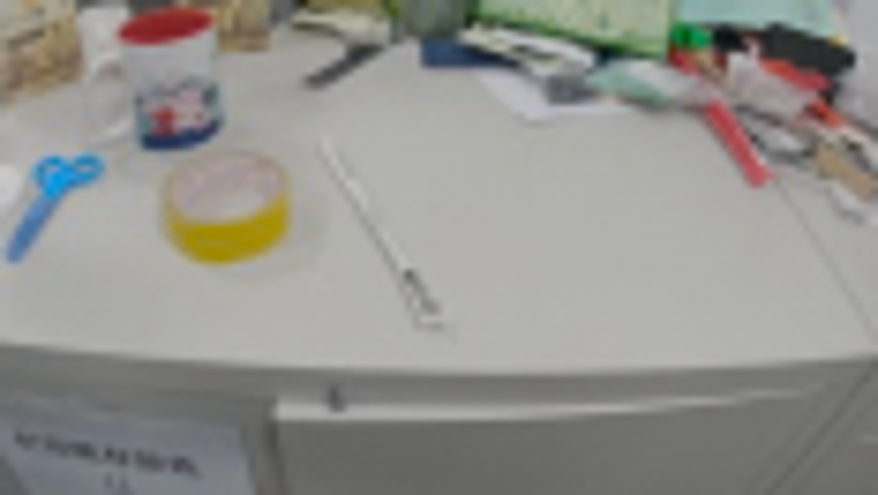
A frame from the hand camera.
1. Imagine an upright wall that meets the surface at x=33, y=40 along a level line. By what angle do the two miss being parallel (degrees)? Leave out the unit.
1
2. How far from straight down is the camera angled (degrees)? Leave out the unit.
50
